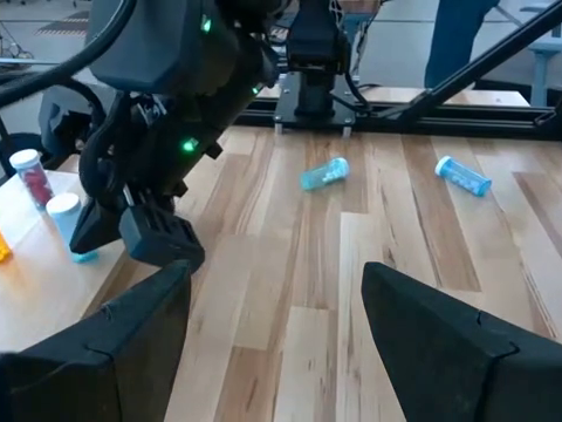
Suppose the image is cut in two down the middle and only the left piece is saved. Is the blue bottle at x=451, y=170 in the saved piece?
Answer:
No.
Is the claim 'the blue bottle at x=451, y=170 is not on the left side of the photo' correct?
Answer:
Yes.
